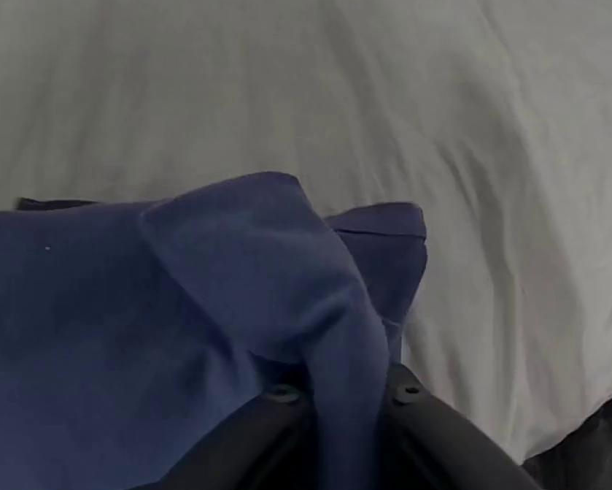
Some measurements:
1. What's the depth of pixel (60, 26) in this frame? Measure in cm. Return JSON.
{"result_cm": 19.6}
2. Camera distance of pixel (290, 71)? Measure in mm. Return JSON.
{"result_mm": 239}
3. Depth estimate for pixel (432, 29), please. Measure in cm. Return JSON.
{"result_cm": 29.8}
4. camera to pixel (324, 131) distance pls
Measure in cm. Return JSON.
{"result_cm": 23.6}
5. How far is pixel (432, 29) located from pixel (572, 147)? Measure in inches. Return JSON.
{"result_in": 6.8}
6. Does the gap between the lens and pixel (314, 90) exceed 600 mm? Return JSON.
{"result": false}
